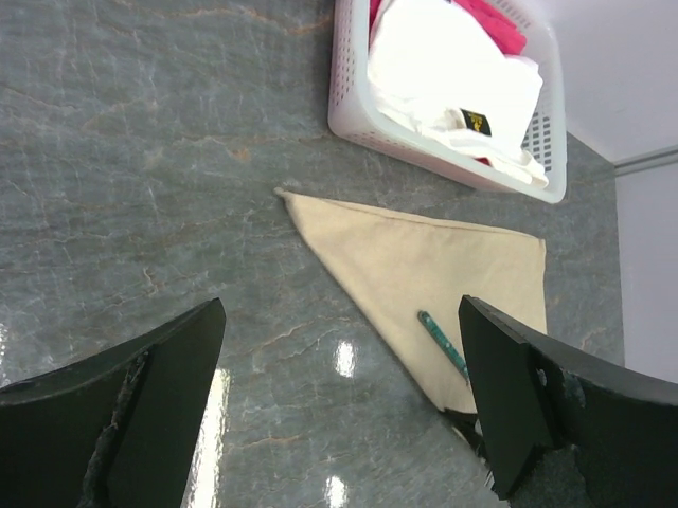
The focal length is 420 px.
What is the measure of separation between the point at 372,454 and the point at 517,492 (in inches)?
14.47

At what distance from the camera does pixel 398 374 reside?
46.9 cm

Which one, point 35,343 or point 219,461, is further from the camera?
point 219,461

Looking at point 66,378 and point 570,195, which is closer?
point 66,378

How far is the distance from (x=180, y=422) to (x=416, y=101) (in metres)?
0.402

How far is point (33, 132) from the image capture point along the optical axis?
0.291 meters

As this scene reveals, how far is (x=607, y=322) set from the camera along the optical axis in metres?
0.804

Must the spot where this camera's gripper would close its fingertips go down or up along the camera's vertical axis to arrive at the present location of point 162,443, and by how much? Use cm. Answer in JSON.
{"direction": "down", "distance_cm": 2.7}

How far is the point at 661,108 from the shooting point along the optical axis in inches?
28.58

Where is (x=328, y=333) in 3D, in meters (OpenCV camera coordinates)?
(-0.016, 0.079, 0.420)

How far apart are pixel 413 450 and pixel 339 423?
0.368 feet

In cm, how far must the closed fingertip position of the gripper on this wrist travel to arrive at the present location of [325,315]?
27.4

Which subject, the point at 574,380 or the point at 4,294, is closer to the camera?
the point at 574,380

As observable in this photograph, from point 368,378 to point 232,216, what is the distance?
21.9 cm

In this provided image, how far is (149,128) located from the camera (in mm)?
339

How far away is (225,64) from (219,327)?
322 millimetres

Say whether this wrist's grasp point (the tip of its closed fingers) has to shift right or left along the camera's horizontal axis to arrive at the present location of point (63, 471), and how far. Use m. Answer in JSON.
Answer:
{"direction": "left", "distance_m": 0.044}

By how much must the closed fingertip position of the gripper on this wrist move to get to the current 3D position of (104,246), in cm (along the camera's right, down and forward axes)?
(-17.9, -2.6, 16.1)

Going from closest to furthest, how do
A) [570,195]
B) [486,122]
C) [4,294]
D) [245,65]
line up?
[4,294], [245,65], [486,122], [570,195]

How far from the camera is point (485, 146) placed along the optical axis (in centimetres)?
44.8

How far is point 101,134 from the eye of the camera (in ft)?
1.040

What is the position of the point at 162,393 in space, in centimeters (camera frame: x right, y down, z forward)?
(-4.4, 3.3, 10.0)

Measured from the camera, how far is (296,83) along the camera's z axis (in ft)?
1.410

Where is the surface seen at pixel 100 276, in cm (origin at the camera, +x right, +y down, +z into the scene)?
(-18.2, 1.6, 30.6)

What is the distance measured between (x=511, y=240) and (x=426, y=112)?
28.6 cm

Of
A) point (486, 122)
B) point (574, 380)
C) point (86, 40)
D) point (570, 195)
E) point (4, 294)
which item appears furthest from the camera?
point (570, 195)

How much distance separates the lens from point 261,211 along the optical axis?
15.36 inches
